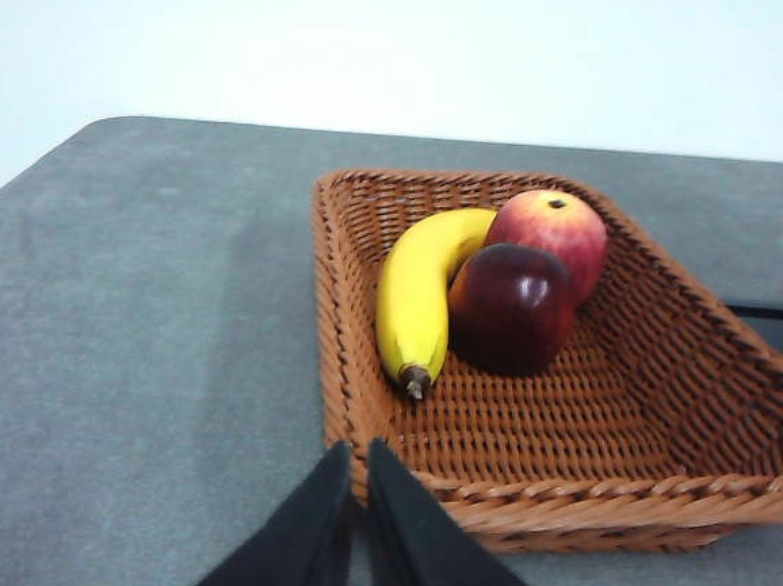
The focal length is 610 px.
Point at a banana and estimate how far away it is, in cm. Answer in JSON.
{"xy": [426, 256], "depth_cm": 35.2}
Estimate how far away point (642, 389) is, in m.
0.316
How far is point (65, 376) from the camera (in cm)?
32.2
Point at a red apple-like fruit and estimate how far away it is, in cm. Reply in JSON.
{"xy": [553, 221], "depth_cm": 34.4}
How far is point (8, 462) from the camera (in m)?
0.272
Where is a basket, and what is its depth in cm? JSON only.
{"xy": [642, 444], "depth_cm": 29.1}
